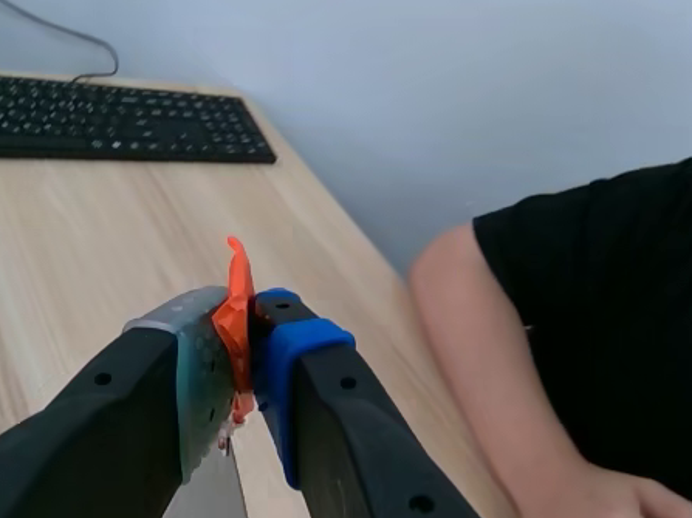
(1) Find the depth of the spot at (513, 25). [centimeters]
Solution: approximately 72.4 cm
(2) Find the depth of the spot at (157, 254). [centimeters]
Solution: approximately 51.9 cm
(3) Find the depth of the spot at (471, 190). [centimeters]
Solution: approximately 85.2 cm
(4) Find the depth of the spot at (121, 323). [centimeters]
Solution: approximately 44.7 cm
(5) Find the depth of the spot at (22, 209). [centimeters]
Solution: approximately 48.8 cm
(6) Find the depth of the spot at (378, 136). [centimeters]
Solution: approximately 81.9 cm
